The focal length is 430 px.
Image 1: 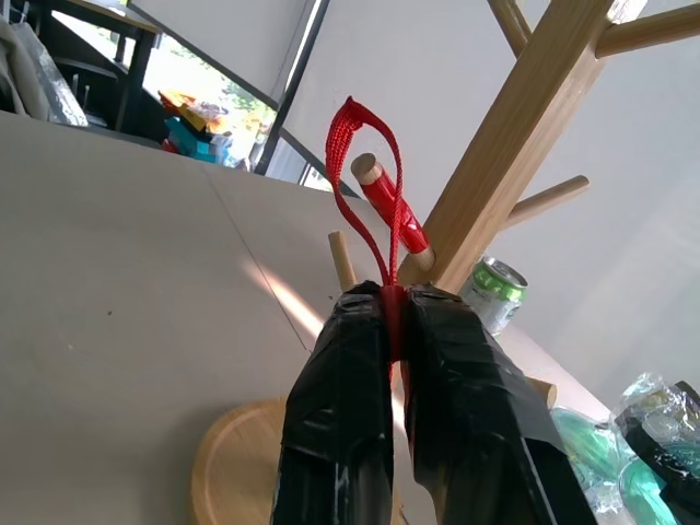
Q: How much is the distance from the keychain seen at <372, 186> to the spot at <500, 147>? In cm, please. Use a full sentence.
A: The estimated distance from the spot at <500, 147> to the keychain seen at <372, 186> is 6.3 cm.
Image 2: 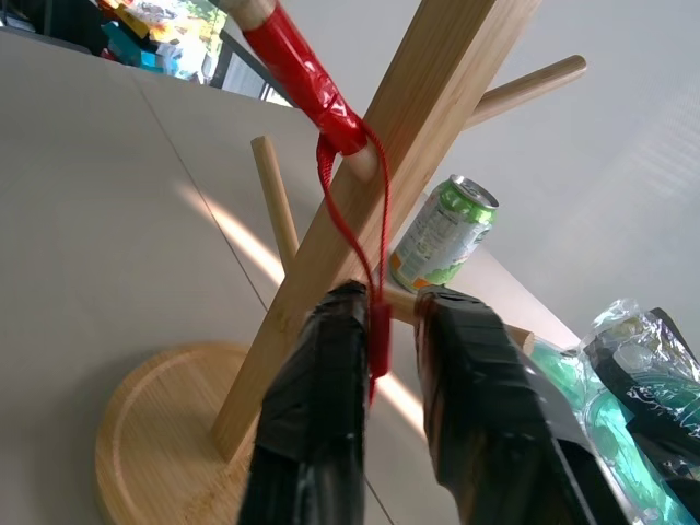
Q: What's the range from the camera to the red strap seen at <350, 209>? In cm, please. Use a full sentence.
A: The camera sees the red strap seen at <350, 209> at a depth of 13.4 cm.
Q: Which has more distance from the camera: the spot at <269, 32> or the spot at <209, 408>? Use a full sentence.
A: Comparing the spot at <269, 32> and the spot at <209, 408>, the more distant object is the spot at <209, 408>.
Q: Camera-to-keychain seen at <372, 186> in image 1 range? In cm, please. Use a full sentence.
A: The distance from the camera to the keychain seen at <372, 186> in image 1 is 12.7 cm.
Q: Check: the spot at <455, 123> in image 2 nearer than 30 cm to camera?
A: Yes
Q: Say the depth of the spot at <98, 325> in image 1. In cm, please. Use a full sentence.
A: The spot at <98, 325> in image 1 is at a depth of 27.0 cm.
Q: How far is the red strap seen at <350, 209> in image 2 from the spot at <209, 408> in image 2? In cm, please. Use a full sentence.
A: The red strap seen at <350, 209> in image 2 and the spot at <209, 408> in image 2 are 13.3 cm apart.
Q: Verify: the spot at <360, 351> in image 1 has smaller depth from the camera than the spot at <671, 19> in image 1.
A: Yes
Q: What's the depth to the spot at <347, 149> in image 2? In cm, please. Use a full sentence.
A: Relative to the camera, the spot at <347, 149> in image 2 sits at a depth of 10.7 cm.
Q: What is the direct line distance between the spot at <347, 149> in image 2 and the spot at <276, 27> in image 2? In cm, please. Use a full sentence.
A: The spot at <347, 149> in image 2 and the spot at <276, 27> in image 2 are 3.5 cm apart.
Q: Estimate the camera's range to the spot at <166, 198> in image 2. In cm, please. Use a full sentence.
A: The spot at <166, 198> in image 2 lies at roughly 33.7 cm from the camera.
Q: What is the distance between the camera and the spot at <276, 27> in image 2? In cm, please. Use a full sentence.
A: The distance from the camera to the spot at <276, 27> in image 2 is 7.9 cm.
